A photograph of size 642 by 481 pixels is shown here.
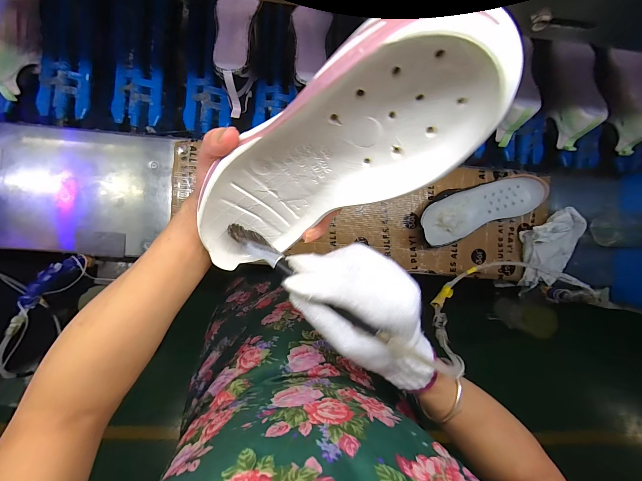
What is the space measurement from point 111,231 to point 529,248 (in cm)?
81.6

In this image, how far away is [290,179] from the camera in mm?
214

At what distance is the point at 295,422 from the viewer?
20.7 cm

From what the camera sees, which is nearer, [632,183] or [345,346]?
[345,346]

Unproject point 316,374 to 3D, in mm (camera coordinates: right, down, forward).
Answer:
(-5, 152, 323)

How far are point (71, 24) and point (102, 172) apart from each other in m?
0.27

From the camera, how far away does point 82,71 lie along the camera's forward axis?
0.54 m

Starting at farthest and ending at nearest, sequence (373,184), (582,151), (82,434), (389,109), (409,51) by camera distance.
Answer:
1. (582,151)
2. (82,434)
3. (373,184)
4. (389,109)
5. (409,51)

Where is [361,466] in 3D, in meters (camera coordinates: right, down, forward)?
(0.025, 0.141, 0.178)

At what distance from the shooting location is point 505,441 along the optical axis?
27.7 centimetres

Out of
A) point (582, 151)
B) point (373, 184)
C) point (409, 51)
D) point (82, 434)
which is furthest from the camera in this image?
point (582, 151)

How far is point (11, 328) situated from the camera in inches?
16.54

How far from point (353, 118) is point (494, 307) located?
77.4cm

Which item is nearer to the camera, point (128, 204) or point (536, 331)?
point (128, 204)

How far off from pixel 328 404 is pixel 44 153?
0.66 metres

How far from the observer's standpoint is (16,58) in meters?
0.49

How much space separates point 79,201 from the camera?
21.34 inches

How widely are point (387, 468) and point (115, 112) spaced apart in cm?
70.5

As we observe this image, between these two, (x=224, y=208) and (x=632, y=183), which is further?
(x=632, y=183)

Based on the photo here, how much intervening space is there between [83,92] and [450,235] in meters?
0.76

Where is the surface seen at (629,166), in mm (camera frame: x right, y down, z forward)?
(667, -161, 609)

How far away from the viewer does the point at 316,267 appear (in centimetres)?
23.1

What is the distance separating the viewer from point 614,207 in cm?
57.7
